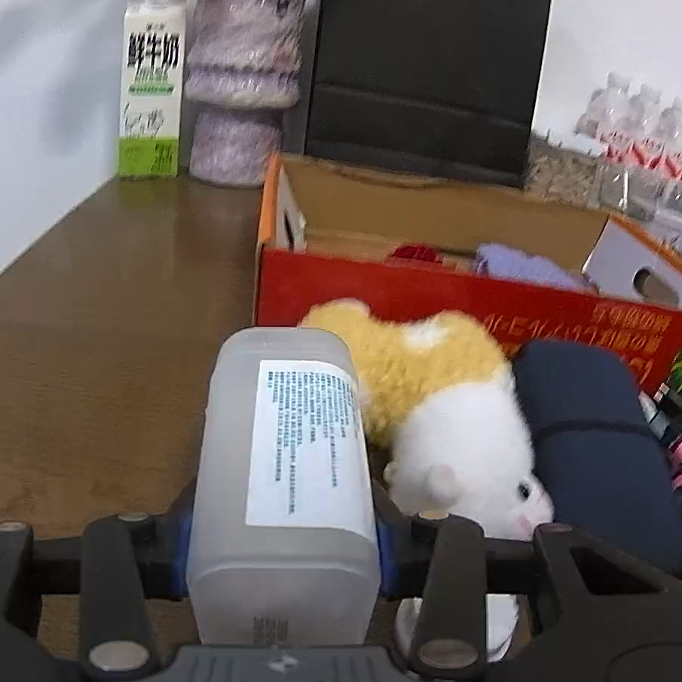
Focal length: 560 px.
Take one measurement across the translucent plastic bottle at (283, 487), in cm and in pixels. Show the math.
True size ≈ 3.7 cm
Edge pixels: (197, 487), (370, 487)
Size in the image = 370 − 197 = 173 px
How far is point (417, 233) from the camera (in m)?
0.488
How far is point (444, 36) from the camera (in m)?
0.530
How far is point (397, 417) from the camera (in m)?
0.223
